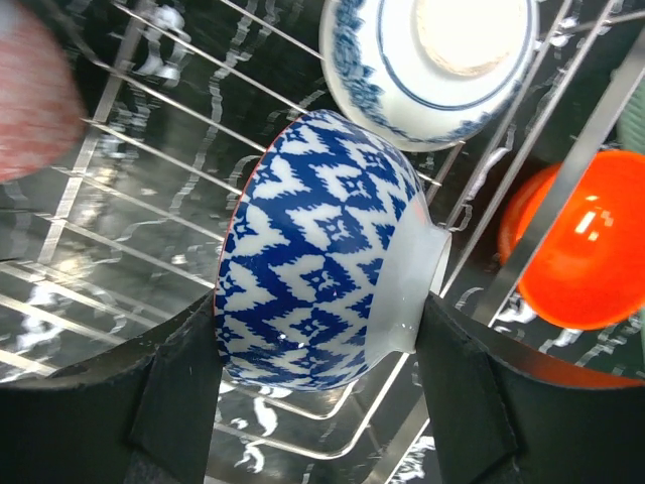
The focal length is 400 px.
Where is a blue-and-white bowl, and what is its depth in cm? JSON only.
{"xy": [323, 242], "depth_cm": 11.0}
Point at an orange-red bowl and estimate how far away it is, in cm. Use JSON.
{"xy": [579, 253], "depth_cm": 27.1}
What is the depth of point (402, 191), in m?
0.130
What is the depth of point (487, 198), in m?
0.283
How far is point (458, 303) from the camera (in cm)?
30.1
